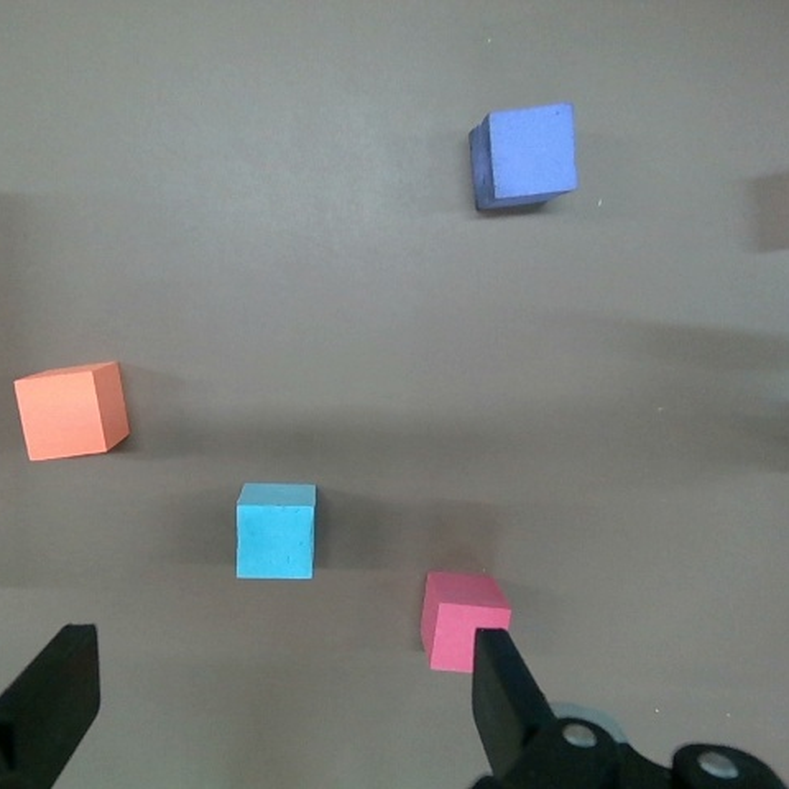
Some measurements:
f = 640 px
Would packing the resting blue cube seen at (523, 148) away shrink the tally of items left of the gripper in the camera's view?
[a] no [b] yes
Answer: a
If the picture were flipped upside down, would the resting blue cube seen at (523, 148) be above the red block seen at (464, 604)?
[a] no [b] yes
Answer: a
If the robot must leave behind whichever item appears nearer the bottom of the photo, which of the resting blue cube seen at (523, 148) or the red block seen at (464, 604) does it take?
[a] the resting blue cube [b] the red block
Answer: a
